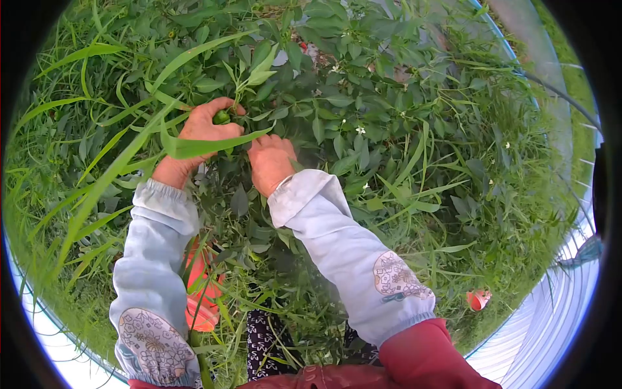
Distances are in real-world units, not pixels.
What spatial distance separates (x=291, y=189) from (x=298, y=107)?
15.3 cm

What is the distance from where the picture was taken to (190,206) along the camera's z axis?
0.782 feet

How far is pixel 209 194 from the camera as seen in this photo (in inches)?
14.82

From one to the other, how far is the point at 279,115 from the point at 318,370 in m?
0.398

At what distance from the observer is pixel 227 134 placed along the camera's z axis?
0.241 meters

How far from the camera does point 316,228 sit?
257mm

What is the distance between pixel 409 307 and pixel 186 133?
1.116ft

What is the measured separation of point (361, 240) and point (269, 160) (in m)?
0.174

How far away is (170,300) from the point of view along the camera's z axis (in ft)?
0.501

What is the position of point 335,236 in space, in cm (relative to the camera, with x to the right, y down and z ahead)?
(3.8, 5.6, 25.3)

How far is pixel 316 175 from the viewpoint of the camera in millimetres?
289

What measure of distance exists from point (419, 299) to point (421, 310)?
0.051 feet

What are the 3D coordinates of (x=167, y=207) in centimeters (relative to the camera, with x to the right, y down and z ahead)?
(-15.4, 1.6, 18.4)

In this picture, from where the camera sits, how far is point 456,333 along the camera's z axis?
1.507 metres

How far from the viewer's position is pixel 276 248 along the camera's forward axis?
488mm

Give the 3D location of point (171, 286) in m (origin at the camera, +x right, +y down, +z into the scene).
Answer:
(-0.147, 0.102, 0.163)

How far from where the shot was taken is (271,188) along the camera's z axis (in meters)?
0.291
